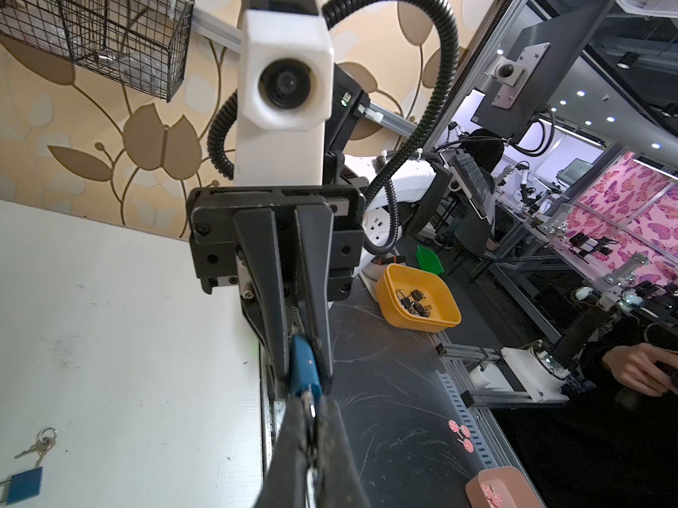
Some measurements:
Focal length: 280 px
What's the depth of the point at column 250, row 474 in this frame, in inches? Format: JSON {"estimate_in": 15.4}
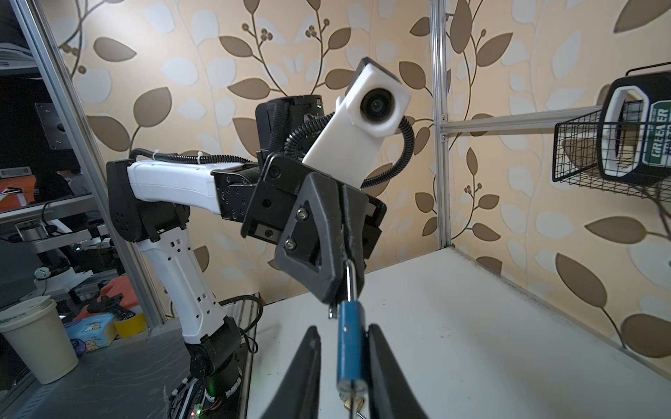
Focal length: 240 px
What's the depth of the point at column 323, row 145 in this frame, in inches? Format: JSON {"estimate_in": 6.8}
